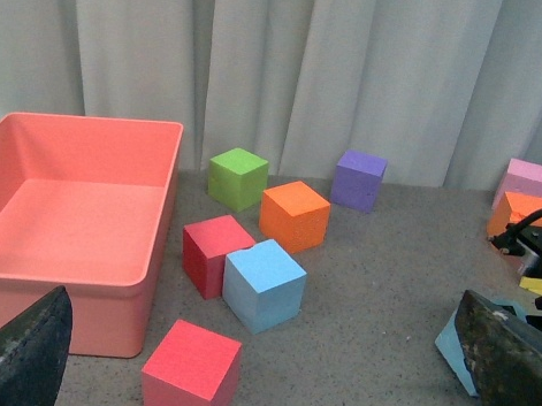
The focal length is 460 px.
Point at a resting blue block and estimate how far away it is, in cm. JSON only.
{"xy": [262, 280], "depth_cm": 43.0}
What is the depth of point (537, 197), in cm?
63.9
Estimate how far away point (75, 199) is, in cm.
63.2
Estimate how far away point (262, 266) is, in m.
0.445
